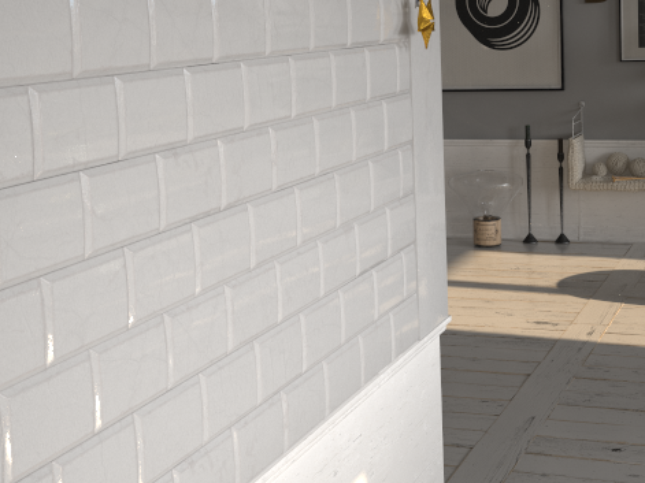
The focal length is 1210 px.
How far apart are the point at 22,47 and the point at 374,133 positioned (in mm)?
1210

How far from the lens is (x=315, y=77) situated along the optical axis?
2303 millimetres

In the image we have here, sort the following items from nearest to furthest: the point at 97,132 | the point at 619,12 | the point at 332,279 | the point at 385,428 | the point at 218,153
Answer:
the point at 97,132 < the point at 218,153 < the point at 332,279 < the point at 385,428 < the point at 619,12

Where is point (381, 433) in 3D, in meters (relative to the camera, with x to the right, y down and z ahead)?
(0.14, 0.43, 2.78)

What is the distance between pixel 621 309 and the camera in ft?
17.9

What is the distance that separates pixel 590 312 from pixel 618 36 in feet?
6.72

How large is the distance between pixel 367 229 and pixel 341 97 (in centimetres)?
31

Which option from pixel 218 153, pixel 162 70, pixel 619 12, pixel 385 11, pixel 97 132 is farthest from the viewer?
pixel 619 12

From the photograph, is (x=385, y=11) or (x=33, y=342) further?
(x=385, y=11)

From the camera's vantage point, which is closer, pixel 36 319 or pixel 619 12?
pixel 36 319

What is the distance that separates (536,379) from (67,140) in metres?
3.21

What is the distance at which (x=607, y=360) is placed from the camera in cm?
472

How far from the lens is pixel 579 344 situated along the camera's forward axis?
4.95 m

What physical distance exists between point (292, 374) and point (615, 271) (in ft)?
13.9

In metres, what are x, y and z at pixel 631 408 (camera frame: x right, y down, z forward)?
(1.06, 0.57, 4.16)

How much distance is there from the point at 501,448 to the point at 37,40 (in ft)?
8.80

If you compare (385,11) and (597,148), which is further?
(597,148)

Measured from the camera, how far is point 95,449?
66.3 inches

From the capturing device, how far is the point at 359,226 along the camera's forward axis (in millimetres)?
2546

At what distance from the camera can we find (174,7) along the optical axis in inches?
71.4

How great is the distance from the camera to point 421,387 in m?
3.04

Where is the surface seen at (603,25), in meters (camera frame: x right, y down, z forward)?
(1.61, -1.23, 6.77)

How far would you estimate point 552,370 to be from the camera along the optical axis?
15.2ft
